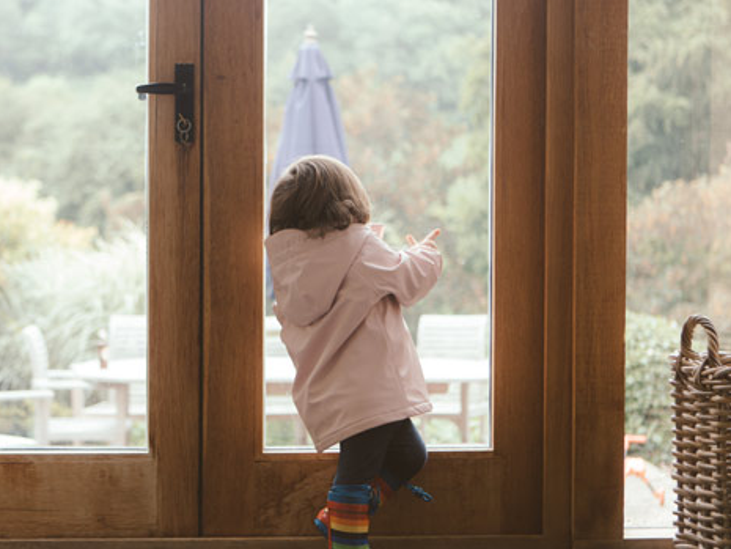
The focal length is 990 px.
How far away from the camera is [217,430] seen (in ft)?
7.95

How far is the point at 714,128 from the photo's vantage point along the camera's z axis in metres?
2.55

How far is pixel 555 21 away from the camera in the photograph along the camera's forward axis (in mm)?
2454

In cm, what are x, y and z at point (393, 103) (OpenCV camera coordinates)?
(7, -43, 249)

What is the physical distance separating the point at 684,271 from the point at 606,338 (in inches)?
11.8

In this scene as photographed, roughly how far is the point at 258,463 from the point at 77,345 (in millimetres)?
535

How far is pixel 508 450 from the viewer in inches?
98.3

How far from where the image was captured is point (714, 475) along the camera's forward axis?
2.17 meters

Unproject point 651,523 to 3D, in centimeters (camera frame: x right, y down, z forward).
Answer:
(73, 63, 255)

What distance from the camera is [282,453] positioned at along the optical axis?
2444 mm

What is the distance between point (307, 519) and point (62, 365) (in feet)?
2.35

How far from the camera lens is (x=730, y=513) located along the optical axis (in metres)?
2.16

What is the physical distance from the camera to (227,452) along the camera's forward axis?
243cm

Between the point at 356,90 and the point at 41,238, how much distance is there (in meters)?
0.86

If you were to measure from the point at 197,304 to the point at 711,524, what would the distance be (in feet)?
4.20

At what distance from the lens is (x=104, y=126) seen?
7.94 ft

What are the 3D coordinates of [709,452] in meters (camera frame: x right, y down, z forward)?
(0.74, 0.38, 2.18)

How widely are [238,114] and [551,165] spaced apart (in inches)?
30.5
